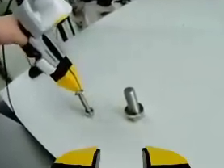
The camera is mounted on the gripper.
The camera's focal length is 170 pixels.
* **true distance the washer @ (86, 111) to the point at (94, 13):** 242.3 cm.
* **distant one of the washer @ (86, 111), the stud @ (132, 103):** The washer.
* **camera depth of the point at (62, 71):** 28.9 cm.
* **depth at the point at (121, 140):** 29.0 cm.
